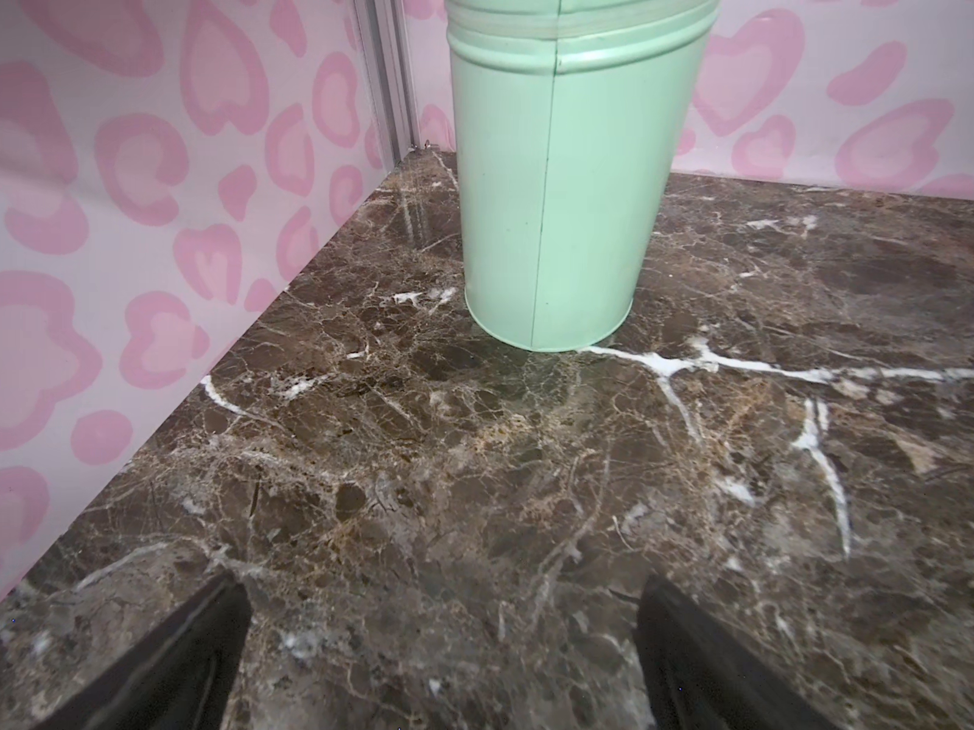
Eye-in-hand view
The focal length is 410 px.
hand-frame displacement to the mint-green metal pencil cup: right 4.6 cm, then up 10.6 cm, then forward 10.0 cm
